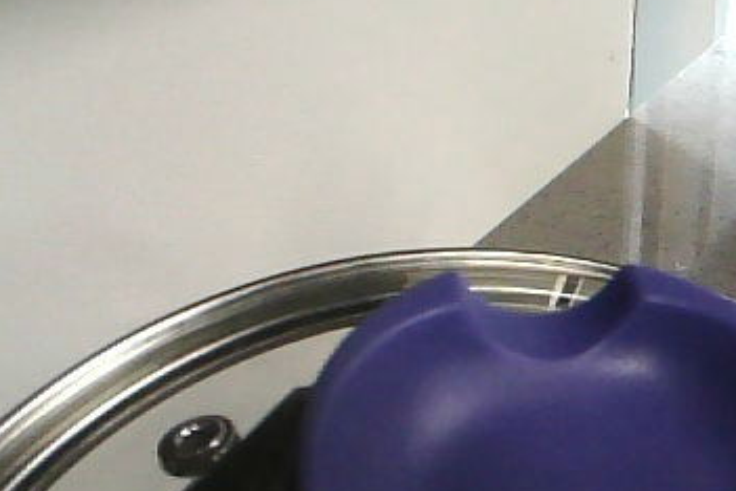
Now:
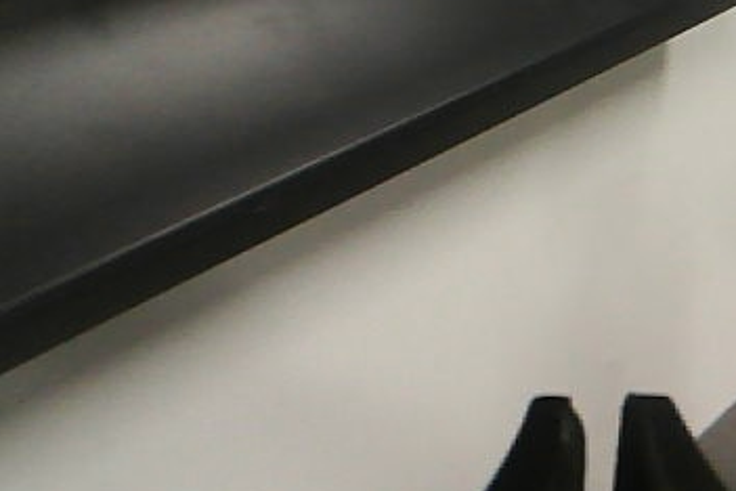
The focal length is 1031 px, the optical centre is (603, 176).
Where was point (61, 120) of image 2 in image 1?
out of view
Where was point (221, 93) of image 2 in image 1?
out of view
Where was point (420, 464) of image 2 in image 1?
out of view
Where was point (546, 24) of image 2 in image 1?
out of view
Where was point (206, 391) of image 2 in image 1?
out of view
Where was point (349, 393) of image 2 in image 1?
out of view
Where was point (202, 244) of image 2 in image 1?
out of view
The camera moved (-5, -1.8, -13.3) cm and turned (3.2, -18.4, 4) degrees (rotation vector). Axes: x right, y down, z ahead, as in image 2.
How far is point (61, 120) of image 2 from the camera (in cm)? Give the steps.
Same point in image 1: out of view, so can't triangulate
Depth by eye ~ 32.6 cm
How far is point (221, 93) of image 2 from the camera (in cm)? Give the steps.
Same point in image 1: out of view, so can't triangulate
Depth by eye ~ 36.0 cm
